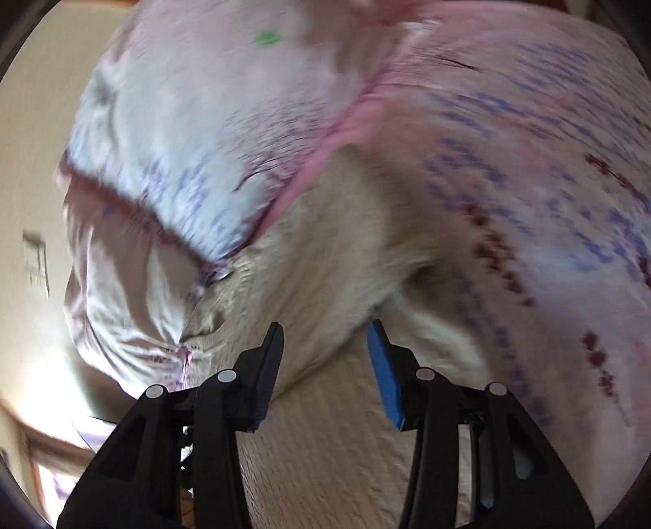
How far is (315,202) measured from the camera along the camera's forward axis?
0.702ft

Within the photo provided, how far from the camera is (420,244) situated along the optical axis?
0.130 meters

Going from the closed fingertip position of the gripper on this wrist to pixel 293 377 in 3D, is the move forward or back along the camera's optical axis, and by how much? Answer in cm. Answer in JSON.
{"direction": "forward", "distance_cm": 5.3}

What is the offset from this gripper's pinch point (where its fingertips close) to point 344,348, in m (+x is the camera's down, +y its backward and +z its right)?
(0.020, -0.030, 0.012)

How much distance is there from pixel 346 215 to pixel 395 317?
3.09 inches

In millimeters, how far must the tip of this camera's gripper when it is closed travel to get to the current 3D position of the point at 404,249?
62

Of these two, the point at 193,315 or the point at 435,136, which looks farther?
the point at 193,315

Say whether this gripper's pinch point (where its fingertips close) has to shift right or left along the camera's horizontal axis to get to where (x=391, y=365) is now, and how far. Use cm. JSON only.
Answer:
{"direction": "right", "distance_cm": 2.3}

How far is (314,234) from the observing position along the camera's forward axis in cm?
20.8

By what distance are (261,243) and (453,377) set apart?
238mm

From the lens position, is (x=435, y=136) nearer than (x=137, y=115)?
Yes

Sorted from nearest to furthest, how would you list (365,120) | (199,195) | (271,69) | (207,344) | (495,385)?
(495,385), (271,69), (365,120), (199,195), (207,344)

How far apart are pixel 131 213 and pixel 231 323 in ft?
0.759

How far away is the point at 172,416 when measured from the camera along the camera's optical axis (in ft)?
0.198

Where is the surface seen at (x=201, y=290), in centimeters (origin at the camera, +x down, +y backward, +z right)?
(3.8, -32.9, -17.7)

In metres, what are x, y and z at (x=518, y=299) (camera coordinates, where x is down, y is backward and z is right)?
(0.017, -0.092, 0.092)

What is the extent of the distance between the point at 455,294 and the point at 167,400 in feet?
0.443

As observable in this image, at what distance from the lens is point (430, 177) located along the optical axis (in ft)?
0.494

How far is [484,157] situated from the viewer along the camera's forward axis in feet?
0.399

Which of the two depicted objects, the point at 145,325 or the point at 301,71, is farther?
the point at 145,325

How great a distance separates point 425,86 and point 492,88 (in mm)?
71

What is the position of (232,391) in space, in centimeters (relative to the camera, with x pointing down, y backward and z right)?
(4.2, -7.0, -3.0)

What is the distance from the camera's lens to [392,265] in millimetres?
135

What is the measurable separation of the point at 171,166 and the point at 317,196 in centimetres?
17.9

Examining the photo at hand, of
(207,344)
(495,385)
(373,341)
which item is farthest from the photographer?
(207,344)

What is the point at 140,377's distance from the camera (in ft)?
1.210

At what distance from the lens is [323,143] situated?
0.255 meters
